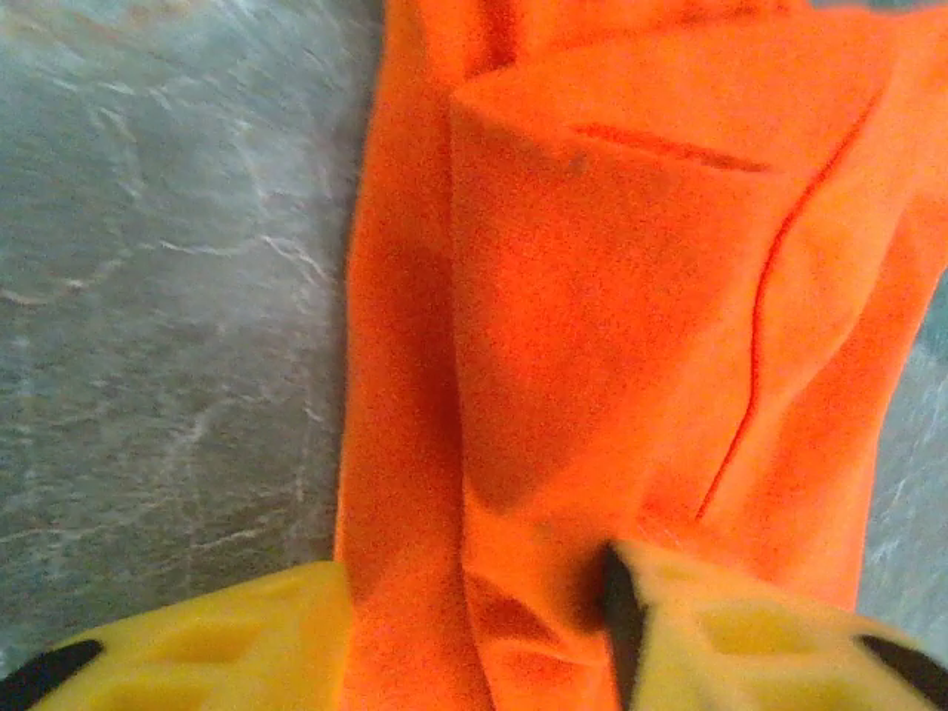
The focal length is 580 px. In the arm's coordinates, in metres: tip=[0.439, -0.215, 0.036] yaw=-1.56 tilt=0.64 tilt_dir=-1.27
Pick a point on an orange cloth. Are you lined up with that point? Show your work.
Orange cloth: at (622, 296)
Where the gripper would land if lowered vertically: (451, 552)
Error right in the picture ≈ 0.028 m
Error up in the picture ≈ 0.042 m
Picture right, in the arm's axes = (cos(yaw), sin(yaw)) = (cos(-1.56), sin(-1.56)) = (0.011, -1.000)
Picture up, in the arm's axes = (-sin(yaw), cos(yaw)) = (1.000, 0.011)
Move = error right × picture right + error up × picture up = 0.028 × (0.011, -1.000) + 0.042 × (1.000, 0.011) = (0.042, -0.028) m
Target = tip + move = (0.439, -0.215) + (0.042, -0.028) = (0.481, -0.243) m
Length of the move = √(0.042² + (-0.028)²) = 0.050 m
Lined up (within 0.02 m)? 0.050 ≥ 0.02, so no
